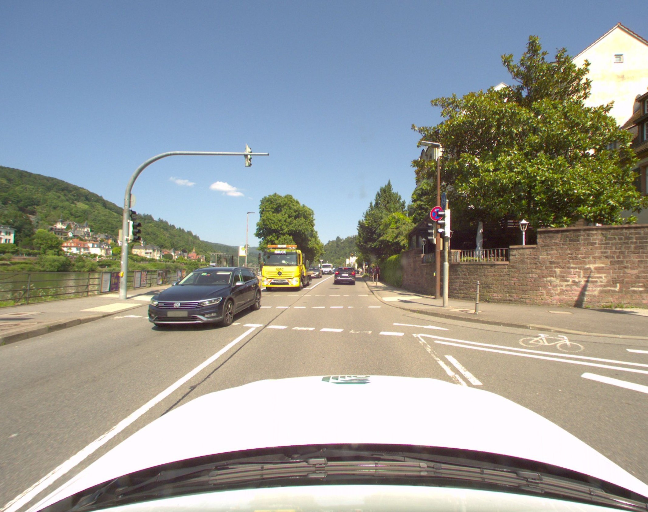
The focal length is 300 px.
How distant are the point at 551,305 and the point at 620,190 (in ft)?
17.7

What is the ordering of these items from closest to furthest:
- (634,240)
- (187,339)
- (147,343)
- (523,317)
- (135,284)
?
(147,343), (187,339), (523,317), (634,240), (135,284)

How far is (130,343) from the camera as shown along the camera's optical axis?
20.2 feet

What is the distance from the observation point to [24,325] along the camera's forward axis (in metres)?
7.33

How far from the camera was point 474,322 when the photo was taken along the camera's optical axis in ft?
23.6

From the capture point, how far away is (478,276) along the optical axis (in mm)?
10739

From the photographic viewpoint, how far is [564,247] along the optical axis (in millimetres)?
8879

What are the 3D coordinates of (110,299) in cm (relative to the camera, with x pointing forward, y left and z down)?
(1303, 894, 181)

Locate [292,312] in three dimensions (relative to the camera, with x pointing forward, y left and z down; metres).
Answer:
(9.84, 1.02, 1.84)

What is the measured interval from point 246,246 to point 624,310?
3005cm

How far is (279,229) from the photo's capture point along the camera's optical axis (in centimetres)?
6292

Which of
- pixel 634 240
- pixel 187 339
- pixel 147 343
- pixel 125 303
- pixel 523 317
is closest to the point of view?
pixel 147 343

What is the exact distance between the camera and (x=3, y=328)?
7159 millimetres

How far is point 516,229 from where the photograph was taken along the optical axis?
15.9m

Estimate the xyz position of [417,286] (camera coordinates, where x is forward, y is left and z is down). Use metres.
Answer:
(15.98, -5.15, 1.68)

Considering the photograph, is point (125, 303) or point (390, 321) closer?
point (390, 321)

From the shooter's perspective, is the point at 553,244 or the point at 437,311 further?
the point at 553,244

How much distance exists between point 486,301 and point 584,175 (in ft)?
18.7

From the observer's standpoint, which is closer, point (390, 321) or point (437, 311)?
point (390, 321)

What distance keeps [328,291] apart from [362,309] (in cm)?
828

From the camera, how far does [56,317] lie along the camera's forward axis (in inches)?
333

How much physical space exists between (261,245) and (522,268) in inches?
2296

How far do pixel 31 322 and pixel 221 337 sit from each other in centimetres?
500
